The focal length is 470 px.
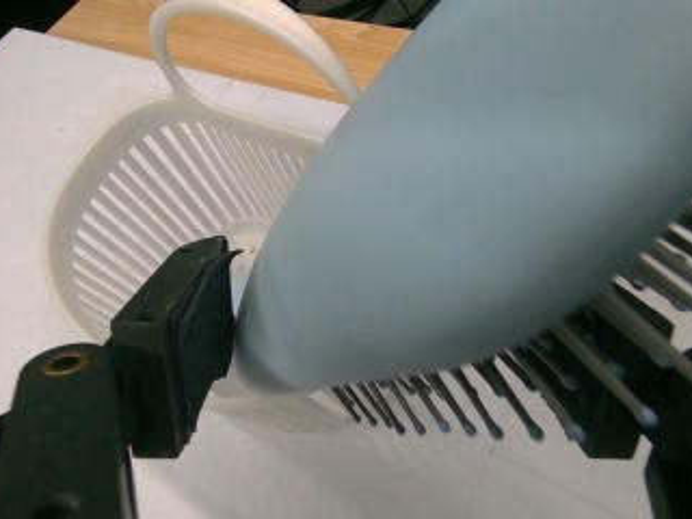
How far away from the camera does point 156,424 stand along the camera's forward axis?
0.072 metres

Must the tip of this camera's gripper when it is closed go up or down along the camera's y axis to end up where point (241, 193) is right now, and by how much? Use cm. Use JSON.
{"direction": "up", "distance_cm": 3.8}

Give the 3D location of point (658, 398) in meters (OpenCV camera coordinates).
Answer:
(0.046, 0.021, 0.071)

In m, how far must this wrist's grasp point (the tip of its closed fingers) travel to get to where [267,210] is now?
0.129

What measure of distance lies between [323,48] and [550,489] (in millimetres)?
171

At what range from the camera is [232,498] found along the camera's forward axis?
19.5cm

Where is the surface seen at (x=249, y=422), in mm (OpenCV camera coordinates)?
(-43, 73, 209)

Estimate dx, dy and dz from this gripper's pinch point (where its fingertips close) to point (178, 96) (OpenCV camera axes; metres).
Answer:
(-0.070, -0.070, 0.067)

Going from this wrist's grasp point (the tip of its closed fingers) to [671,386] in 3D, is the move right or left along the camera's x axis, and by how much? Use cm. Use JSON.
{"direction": "right", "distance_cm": 4.2}

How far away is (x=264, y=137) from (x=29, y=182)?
0.243m

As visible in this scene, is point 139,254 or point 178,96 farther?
point 139,254

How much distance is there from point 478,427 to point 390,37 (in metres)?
0.279

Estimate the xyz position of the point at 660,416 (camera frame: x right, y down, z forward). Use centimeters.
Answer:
(4.6, 2.3, 7.0)

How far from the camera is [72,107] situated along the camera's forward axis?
353mm

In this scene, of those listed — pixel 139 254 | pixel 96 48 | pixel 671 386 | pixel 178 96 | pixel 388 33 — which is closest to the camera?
pixel 671 386

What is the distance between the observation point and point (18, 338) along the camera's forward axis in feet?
0.843

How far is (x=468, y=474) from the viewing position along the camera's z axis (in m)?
0.183

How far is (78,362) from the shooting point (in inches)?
2.62

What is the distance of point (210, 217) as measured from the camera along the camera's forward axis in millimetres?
233

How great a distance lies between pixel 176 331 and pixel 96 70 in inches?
15.14

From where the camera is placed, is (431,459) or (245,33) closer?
(431,459)

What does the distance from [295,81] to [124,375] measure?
0.993 feet

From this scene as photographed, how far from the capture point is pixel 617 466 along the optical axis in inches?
6.92

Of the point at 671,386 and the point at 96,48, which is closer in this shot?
the point at 671,386

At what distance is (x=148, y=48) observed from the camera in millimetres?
402

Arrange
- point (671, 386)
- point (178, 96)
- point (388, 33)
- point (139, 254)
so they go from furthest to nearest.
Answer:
point (388, 33)
point (139, 254)
point (178, 96)
point (671, 386)

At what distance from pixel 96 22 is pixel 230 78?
0.219m
